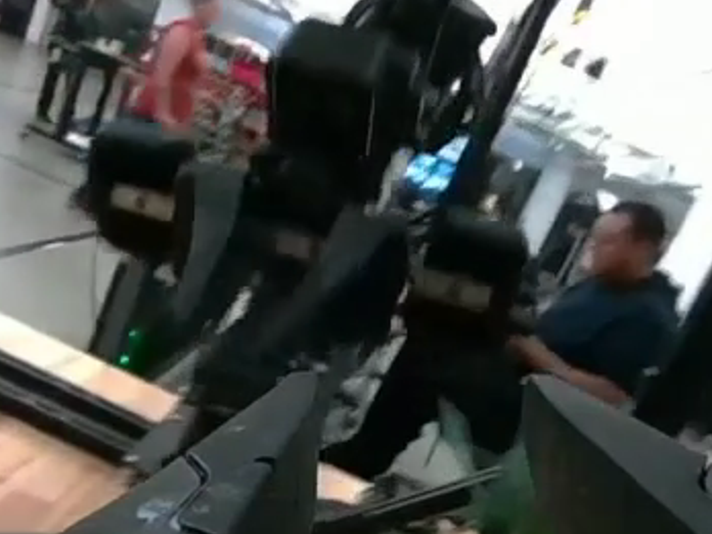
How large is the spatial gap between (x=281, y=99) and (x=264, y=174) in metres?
0.033

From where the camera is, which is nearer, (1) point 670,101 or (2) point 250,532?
(2) point 250,532

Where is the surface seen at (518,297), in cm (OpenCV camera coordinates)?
(6.7, 1.3, 27.3)

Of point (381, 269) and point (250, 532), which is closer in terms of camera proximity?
point (250, 532)

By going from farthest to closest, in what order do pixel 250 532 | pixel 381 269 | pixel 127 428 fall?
pixel 127 428
pixel 381 269
pixel 250 532

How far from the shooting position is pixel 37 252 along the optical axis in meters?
3.470

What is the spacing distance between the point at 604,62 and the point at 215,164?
359.0cm

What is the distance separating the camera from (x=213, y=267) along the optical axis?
0.243 m

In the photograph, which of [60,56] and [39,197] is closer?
[39,197]

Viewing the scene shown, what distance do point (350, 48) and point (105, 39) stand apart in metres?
5.179

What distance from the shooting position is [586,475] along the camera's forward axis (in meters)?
0.081

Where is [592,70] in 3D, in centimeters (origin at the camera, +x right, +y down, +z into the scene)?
(122.7, -101.7, 347.1)

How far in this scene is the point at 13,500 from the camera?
53.8 cm

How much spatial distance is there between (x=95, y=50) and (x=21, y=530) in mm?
5010

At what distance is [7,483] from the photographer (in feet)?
1.813

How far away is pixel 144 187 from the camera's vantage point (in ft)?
0.952

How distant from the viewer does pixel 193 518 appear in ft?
0.199

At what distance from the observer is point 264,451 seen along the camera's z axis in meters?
0.076

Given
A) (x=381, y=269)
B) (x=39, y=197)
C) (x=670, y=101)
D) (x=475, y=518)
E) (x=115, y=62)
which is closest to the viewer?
(x=381, y=269)

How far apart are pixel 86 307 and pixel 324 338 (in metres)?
3.083

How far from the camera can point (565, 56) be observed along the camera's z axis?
3488 mm

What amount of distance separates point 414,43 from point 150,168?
5.32 inches

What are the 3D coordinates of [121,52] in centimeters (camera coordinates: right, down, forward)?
(-169.1, -154.6, 485.6)
